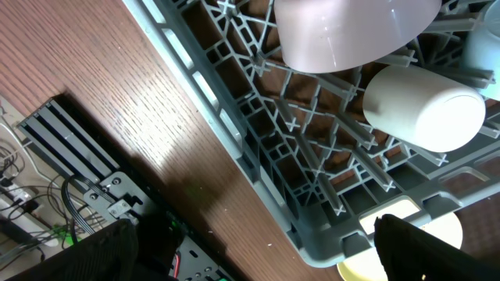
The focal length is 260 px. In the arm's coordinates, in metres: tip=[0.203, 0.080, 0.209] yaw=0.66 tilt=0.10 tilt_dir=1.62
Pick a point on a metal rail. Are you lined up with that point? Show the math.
Metal rail: at (70, 156)
Going straight down, the gripper lands at: (241, 104)
Error right in the image ≈ -0.202 m
Error up in the image ≈ -0.062 m
Image right, in the arm's axes = (cos(yaw), sin(yaw)) = (cos(0.66), sin(0.66)) = (0.790, 0.613)
Image up, in the arm's axes = (-sin(yaw), cos(yaw)) = (-0.613, 0.790)
Move = error right × image right + error up × image up = -0.202 × (0.790, 0.613) + (-0.062) × (-0.613, 0.790) = (-0.122, -0.173) m
Target = tip + move = (0.203, 0.080) + (-0.122, -0.173) = (0.081, -0.093) m
Distance to move = √((-0.122)² + (-0.173)²) = 0.212 m
Lined up (within 0.02 m)? 0.212 ≥ 0.02, so no
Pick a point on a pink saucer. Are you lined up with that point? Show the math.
Pink saucer: at (352, 31)
Going straight down, the gripper lands at: (241, 104)
Error right in the image ≈ 0.067 m
Error up in the image ≈ 0.072 m
Image right, in the arm's axes = (cos(yaw), sin(yaw)) = (cos(0.66), sin(0.66)) = (0.790, 0.613)
Image up, in the arm's axes = (-sin(yaw), cos(yaw)) = (-0.613, 0.790)
Move = error right × image right + error up × image up = 0.067 × (0.790, 0.613) + 0.072 × (-0.613, 0.790) = (0.009, 0.098) m
Target = tip + move = (0.203, 0.080) + (0.009, 0.098) = (0.212, 0.178) m
Distance to move = √(0.009² + 0.098²) = 0.098 m
Lined up (within 0.02 m)? 0.098 ≥ 0.02, so no
